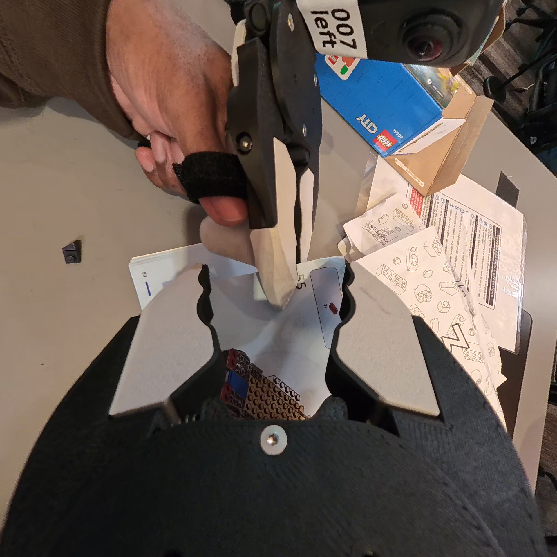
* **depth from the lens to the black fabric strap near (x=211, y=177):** 0.11 metres.
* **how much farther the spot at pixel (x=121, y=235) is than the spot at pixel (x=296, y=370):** 0.03 metres.
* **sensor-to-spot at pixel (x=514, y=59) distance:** 2.02 metres.
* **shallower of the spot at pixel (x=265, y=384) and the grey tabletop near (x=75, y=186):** The spot at pixel (x=265, y=384).
